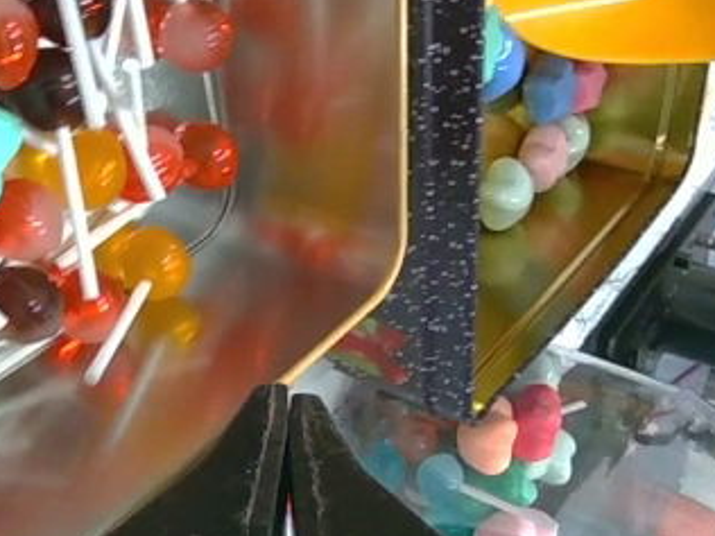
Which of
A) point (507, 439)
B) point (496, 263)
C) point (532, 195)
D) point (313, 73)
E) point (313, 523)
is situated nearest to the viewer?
point (313, 523)

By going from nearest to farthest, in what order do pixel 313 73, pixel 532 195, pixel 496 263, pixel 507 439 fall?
1. pixel 313 73
2. pixel 507 439
3. pixel 496 263
4. pixel 532 195

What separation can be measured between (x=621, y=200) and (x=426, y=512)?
0.135 meters

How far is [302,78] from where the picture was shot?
0.174m

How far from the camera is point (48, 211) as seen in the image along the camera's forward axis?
14.5cm

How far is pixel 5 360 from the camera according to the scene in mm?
158

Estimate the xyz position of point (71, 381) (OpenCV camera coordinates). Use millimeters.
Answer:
(-55, 22, 166)

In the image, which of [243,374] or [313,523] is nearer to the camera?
[313,523]

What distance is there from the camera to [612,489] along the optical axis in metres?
0.253

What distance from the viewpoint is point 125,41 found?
163mm

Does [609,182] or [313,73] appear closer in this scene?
[313,73]

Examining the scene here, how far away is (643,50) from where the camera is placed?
0.880 feet

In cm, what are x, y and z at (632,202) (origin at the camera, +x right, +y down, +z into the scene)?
(9.8, -2.3, 32.7)

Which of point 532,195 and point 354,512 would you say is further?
point 532,195

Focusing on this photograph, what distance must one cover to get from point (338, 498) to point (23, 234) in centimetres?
7.8

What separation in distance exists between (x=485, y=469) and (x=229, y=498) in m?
0.178

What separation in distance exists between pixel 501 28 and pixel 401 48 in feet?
0.365

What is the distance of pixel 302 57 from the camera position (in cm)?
17.1

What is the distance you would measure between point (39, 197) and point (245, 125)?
5.5cm

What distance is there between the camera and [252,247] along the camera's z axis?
7.49 inches

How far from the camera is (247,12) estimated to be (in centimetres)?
17.4

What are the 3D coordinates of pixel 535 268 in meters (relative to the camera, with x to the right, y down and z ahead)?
(0.058, 0.000, 0.296)

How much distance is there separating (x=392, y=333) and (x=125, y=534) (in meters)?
0.136
